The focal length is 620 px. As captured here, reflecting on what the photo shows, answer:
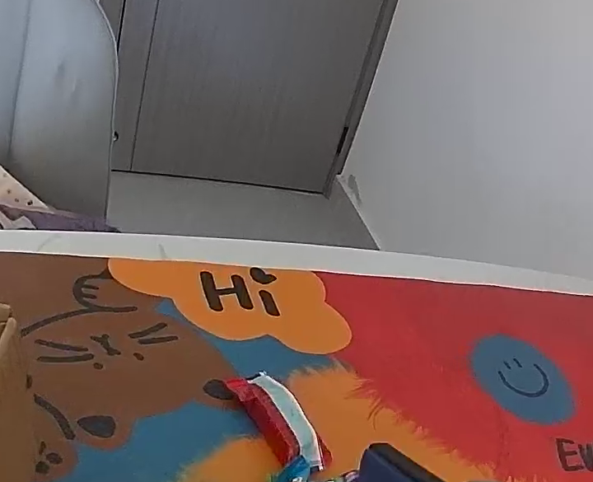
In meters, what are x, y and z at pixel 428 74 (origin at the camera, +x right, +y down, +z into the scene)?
(0.373, -0.455, 1.618)

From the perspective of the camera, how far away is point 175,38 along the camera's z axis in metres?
1.695

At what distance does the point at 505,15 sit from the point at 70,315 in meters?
1.292

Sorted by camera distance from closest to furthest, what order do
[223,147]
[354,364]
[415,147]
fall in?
[354,364] → [415,147] → [223,147]

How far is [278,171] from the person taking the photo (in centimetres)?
205.2

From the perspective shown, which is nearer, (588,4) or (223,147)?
(588,4)

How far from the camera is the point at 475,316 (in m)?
0.471

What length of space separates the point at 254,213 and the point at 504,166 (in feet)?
2.820

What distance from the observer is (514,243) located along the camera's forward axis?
1.260 meters

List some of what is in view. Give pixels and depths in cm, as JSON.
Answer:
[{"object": "colourful cartoon mat", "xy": [431, 347], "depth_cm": 41.9}, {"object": "red-and-white wrapped bar", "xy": [278, 417], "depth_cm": 30.4}]

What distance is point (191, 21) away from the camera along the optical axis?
167.9cm

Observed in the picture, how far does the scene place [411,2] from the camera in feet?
5.598

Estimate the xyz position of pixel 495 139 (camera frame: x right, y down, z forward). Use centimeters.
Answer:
(46.2, -23.6, 134.8)

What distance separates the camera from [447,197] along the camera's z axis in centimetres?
151.3

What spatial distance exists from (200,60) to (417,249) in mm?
823

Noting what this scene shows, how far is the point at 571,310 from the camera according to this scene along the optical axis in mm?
531

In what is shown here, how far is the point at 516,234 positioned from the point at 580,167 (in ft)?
0.738

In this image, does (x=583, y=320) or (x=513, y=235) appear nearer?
(x=583, y=320)
